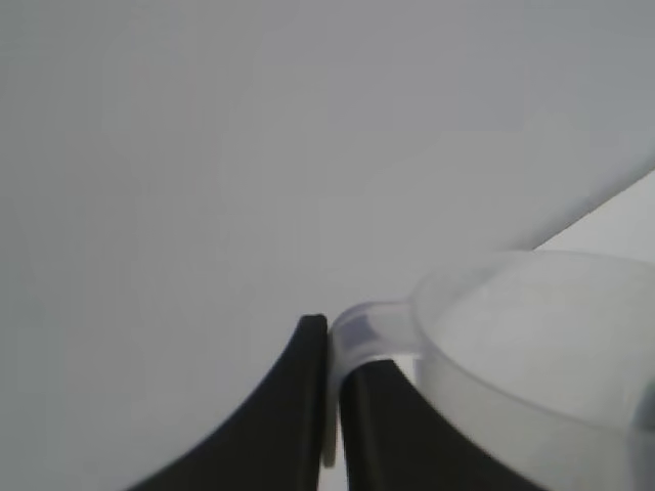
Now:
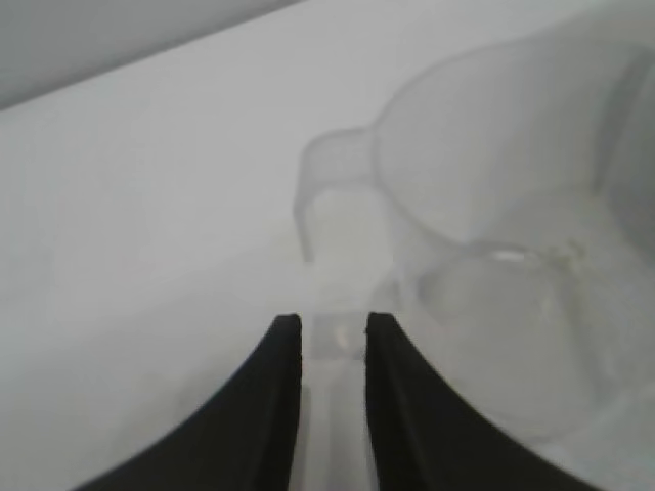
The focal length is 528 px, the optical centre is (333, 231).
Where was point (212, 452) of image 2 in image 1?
on the gripper
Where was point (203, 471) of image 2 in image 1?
on the gripper
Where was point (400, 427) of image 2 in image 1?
on the gripper
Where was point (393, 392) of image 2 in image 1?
on the gripper
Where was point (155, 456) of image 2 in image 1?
on the gripper
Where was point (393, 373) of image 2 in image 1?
on the gripper
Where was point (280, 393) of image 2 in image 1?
on the gripper
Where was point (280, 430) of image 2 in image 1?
on the gripper
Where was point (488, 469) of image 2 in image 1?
on the gripper
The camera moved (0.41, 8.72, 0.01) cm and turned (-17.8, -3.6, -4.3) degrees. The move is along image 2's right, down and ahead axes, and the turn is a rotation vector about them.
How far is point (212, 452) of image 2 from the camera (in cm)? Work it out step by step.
Match in image 1: it moves with the camera, so can't triangulate
Estimated depth ≈ 6.9 cm
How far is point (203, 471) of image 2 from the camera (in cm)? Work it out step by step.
Match in image 1: it moves with the camera, so can't triangulate
Estimated depth ≈ 6.4 cm
